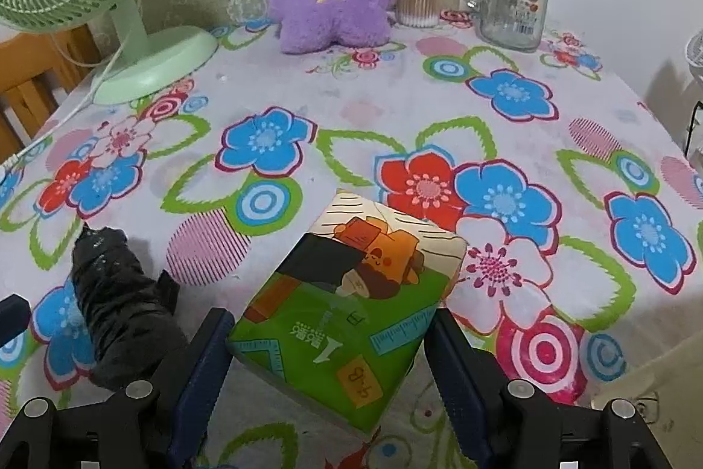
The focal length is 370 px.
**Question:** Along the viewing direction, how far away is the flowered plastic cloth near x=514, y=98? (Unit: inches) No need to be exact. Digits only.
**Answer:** 11

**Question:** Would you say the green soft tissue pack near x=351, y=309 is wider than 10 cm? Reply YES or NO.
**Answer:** NO

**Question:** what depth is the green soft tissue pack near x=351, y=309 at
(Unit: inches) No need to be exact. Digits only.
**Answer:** 4

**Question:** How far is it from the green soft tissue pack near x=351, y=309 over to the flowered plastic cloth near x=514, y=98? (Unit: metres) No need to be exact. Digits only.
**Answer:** 0.27

